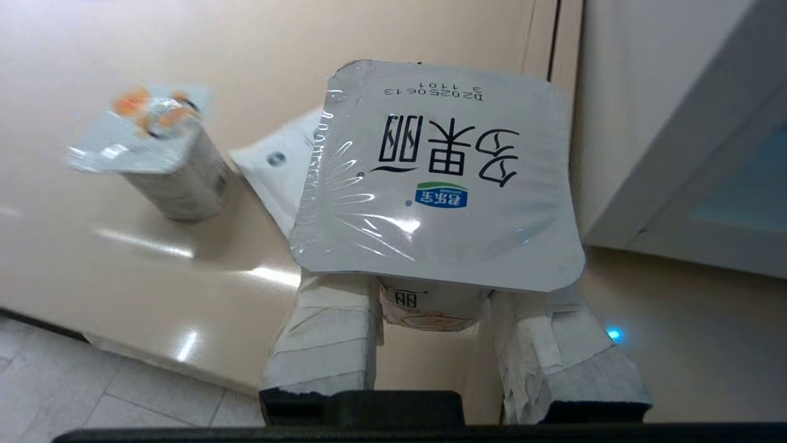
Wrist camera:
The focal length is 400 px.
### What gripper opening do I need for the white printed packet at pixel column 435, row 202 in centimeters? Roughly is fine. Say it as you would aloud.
six centimetres

